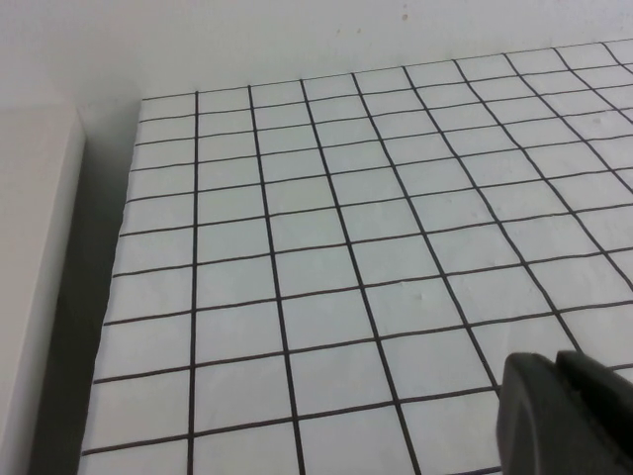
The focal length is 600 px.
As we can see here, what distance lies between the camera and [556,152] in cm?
44.4

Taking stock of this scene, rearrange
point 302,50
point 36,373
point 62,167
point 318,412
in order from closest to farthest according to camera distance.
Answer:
point 318,412 < point 36,373 < point 62,167 < point 302,50

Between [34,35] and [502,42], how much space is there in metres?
0.419

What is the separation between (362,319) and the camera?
32.8 cm

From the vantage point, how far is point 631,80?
20.67 inches

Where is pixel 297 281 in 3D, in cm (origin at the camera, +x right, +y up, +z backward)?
(-0.9, -2.1, -35.4)

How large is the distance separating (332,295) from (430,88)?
10.66 inches

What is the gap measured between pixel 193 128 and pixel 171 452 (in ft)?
0.990

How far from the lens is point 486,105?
1.658 feet

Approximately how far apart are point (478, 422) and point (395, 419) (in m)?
0.038

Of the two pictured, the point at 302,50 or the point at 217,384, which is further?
the point at 302,50

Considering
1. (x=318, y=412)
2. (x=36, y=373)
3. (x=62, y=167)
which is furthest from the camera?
(x=62, y=167)

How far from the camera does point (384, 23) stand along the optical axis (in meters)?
0.544

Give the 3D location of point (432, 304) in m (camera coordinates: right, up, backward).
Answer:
(0.067, -0.033, -0.334)

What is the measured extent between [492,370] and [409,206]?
0.140 m

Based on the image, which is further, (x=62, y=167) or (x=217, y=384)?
(x=62, y=167)

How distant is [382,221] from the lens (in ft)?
1.291

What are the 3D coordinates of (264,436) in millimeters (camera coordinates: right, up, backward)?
(-22, -88, -277)

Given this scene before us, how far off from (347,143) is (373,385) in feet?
0.754

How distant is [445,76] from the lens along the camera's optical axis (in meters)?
0.549

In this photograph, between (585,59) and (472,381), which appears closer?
(472,381)

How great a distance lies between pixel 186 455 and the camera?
0.272 meters

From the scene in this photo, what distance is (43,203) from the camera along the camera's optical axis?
0.436 meters
